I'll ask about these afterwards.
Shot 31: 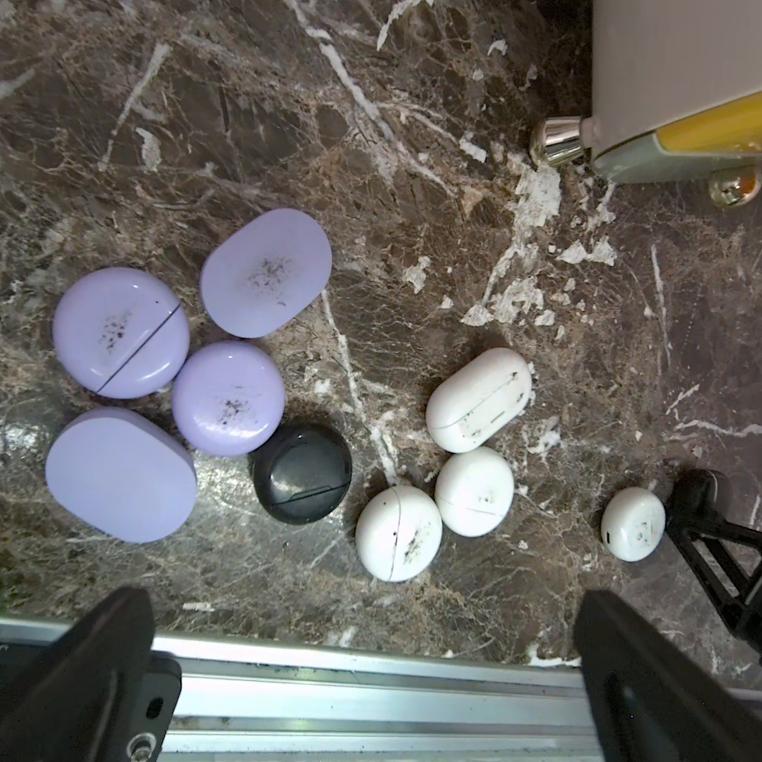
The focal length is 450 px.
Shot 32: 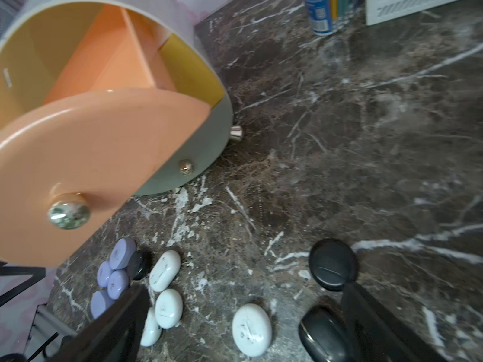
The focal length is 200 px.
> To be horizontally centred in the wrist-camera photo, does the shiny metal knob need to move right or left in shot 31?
Left.
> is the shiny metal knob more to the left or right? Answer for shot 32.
Left.
